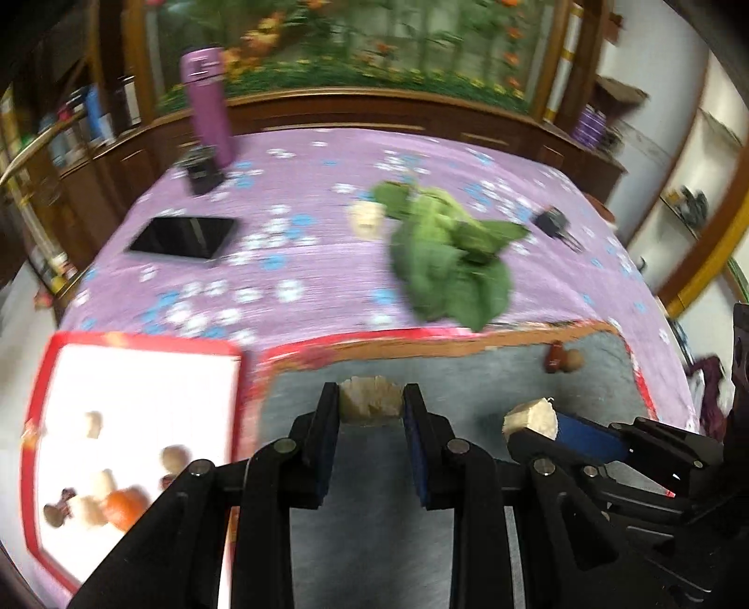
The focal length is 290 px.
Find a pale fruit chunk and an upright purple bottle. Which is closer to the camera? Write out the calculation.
Pale fruit chunk: at (371, 406), depth ~ 11.0 cm
Upright purple bottle: at (208, 103), depth ~ 30.1 cm
Comparison: 11.0 < 30.1
Closer to the camera: pale fruit chunk
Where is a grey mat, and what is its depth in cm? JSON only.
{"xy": [492, 375], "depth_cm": 21.3}
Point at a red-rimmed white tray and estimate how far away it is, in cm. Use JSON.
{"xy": [140, 375], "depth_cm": 18.8}
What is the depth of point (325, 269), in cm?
27.5
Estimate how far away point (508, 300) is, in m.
0.218
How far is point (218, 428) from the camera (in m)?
0.176
